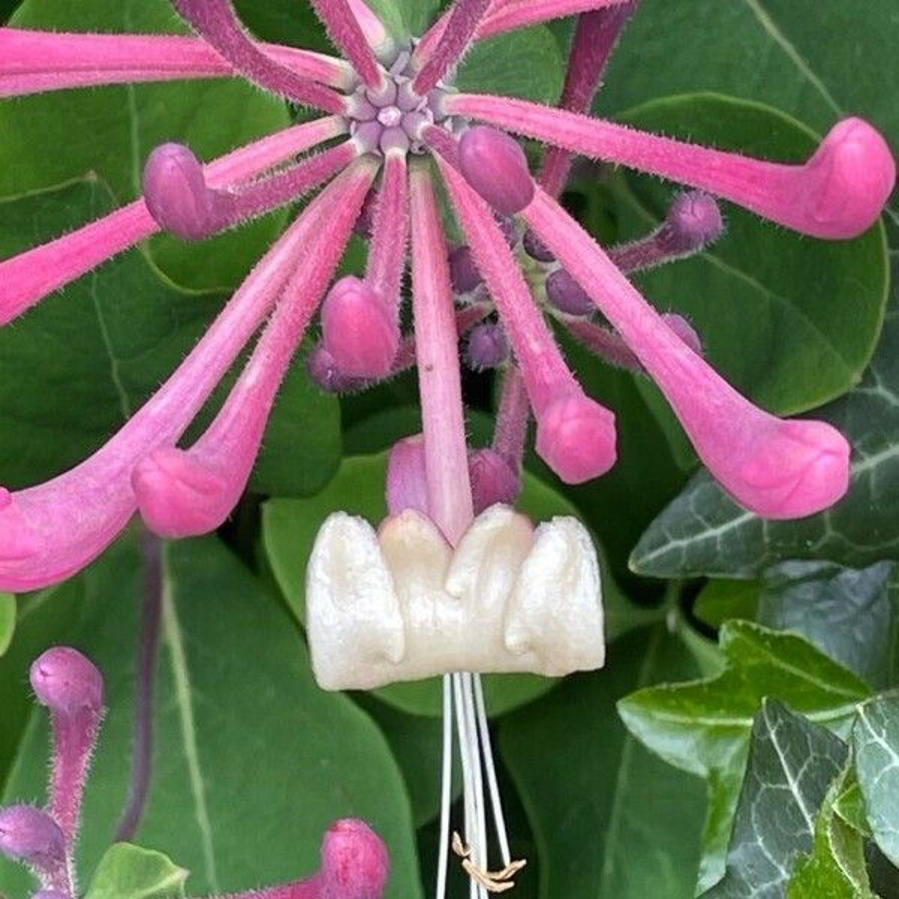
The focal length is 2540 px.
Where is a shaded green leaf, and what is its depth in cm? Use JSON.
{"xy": [733, 709], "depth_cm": 25.3}
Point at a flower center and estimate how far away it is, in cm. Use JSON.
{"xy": [394, 111], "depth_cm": 21.5}
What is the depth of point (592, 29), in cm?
22.3
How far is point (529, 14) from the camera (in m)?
0.222
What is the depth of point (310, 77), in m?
0.218
